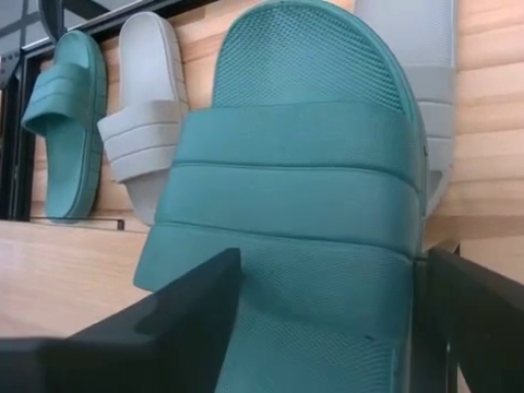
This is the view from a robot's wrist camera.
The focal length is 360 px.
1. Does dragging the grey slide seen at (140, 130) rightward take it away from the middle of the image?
No
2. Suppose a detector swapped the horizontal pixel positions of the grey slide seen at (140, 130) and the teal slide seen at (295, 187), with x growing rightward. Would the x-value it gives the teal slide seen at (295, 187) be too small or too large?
Too small
